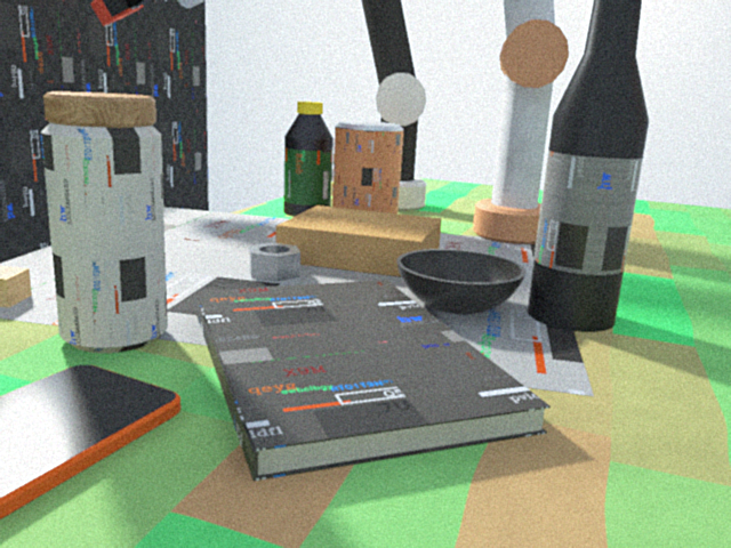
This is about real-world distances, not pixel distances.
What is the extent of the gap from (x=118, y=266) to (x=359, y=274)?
229mm

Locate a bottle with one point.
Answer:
(307,161)

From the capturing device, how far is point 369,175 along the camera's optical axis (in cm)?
68.1

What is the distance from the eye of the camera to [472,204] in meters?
0.888

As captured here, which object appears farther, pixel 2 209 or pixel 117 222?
pixel 2 209

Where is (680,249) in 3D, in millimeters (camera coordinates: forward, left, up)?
(691, -334, 26)

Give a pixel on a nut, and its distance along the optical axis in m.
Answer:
[274,263], 0.503 m

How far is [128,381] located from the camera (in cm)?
31.3

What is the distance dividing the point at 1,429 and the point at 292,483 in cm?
12.3

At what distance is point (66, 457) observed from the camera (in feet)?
0.821

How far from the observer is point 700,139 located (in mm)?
2375

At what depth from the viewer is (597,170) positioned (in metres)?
0.405

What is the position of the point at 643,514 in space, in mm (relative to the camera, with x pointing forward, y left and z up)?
(248, -106, -92)

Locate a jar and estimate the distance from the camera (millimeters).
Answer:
(106, 219), 337 millimeters

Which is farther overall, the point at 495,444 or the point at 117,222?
the point at 117,222

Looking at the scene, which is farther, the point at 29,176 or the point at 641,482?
the point at 29,176

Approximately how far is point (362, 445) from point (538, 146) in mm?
473

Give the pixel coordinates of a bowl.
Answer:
[459,271]

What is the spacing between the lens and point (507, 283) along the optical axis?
0.431 m

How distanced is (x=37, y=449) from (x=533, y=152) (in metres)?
0.541

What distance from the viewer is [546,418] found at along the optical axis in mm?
317
